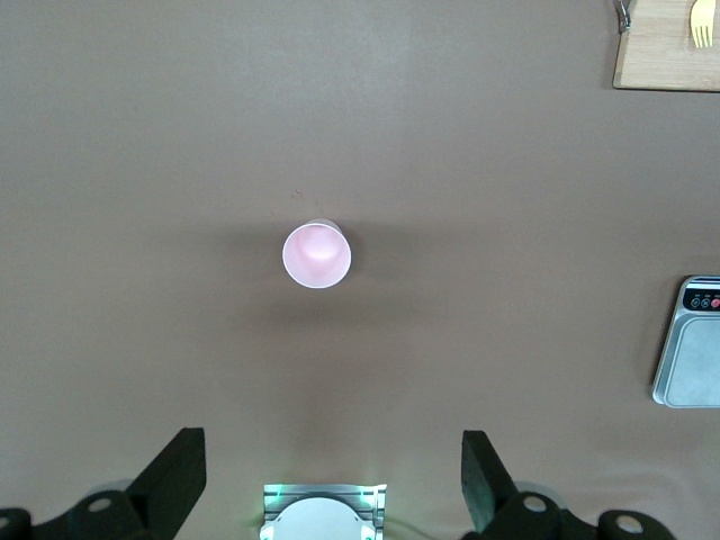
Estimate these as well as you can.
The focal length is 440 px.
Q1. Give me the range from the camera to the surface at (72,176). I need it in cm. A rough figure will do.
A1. 53cm

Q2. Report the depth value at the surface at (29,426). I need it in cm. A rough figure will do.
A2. 64cm

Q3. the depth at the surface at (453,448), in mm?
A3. 684mm

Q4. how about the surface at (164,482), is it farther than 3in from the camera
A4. yep

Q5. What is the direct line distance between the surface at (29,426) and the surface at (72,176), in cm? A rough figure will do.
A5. 39cm

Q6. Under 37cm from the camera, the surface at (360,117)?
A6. nope

